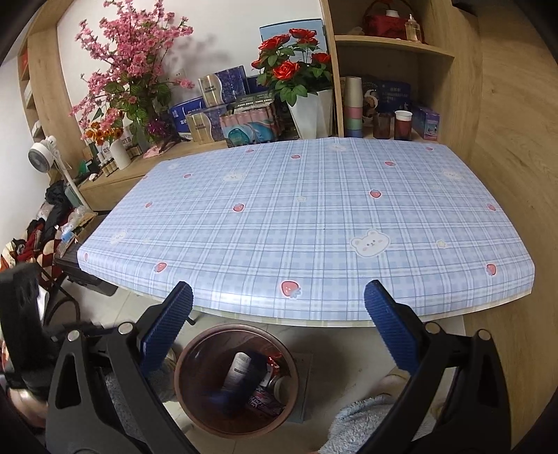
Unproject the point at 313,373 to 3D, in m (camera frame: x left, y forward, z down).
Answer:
(-0.110, 0.573, 0.487)

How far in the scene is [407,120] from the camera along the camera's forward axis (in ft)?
1.916

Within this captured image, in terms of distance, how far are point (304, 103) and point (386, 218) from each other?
18.67 inches

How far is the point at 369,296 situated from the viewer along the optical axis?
0.106 m

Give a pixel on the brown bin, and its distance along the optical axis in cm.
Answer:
[237,380], 45.1 cm

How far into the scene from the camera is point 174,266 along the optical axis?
1.186ft

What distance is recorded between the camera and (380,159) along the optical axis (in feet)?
1.724

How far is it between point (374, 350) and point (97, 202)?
193.4 centimetres

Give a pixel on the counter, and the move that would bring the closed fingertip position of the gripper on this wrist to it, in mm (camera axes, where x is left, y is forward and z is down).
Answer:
(314, 217), offset (-63, 271, -49)

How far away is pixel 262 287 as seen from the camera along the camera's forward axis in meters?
0.307

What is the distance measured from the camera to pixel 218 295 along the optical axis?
0.312 metres

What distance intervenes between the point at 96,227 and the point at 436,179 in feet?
4.909

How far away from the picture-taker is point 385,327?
0.277 feet

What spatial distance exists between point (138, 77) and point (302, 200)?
107.4 cm

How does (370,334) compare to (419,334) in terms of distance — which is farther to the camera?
(370,334)

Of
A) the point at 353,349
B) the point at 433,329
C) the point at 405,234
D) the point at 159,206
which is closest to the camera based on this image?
the point at 433,329

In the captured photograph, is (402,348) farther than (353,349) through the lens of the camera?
No

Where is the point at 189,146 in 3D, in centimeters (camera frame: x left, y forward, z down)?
(47.3, 100.6, -40.7)

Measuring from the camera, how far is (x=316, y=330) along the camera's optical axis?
0.688 meters
